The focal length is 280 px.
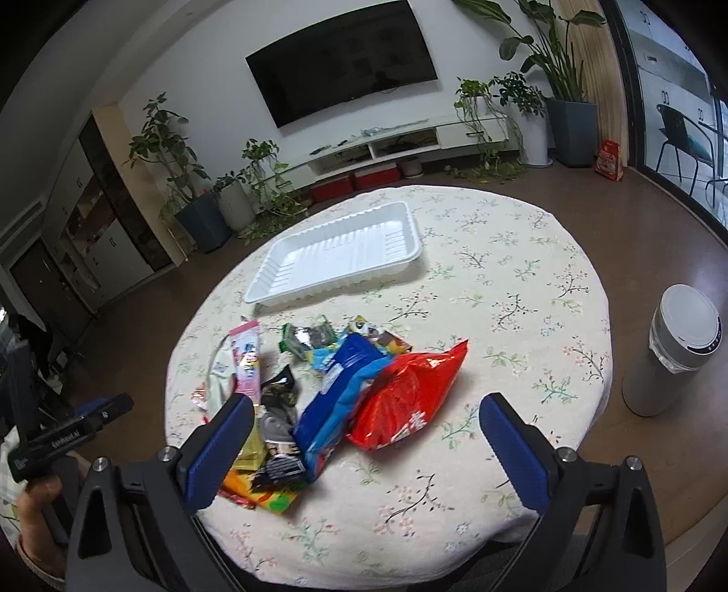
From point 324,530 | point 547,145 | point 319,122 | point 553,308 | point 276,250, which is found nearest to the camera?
point 324,530

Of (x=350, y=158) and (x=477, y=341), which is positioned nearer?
(x=477, y=341)

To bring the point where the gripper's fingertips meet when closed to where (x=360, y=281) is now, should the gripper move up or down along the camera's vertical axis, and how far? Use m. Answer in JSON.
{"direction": "up", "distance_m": 0.083}

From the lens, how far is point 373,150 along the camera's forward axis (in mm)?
1846

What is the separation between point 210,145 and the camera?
6.525 ft

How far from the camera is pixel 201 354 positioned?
38.9 cm

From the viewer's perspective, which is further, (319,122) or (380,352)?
(319,122)

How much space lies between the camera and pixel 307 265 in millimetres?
472

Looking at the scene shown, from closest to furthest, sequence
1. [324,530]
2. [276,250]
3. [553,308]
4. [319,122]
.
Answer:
[324,530]
[553,308]
[276,250]
[319,122]

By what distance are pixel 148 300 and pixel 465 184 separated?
10.695 ft

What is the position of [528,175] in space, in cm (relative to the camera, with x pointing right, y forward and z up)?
(118.8, 156.8, 101.6)

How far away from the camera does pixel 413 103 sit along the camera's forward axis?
5.676 feet

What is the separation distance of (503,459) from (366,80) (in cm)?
244.8

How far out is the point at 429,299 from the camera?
0.328 meters

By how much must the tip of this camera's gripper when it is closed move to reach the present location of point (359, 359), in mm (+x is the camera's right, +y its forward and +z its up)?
(-5, 78, 4)

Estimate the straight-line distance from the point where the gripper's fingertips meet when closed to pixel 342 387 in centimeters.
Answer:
7.5

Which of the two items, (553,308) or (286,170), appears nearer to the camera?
(553,308)

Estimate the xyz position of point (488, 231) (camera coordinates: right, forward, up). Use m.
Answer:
(0.195, 0.390, 0.132)

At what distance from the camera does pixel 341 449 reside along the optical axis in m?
0.224

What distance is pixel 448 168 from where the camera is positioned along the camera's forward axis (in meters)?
1.845

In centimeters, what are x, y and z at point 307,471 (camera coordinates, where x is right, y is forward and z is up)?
(-4.7, 20.2, -12.9)

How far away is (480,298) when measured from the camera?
302 mm

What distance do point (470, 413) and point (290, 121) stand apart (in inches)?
99.01

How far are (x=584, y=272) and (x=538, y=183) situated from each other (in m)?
1.686

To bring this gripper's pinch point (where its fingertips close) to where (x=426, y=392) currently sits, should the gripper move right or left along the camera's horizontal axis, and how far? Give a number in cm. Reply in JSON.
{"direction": "right", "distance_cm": 4.7}

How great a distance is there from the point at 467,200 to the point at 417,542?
53.1 cm

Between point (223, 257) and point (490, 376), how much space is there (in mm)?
2496
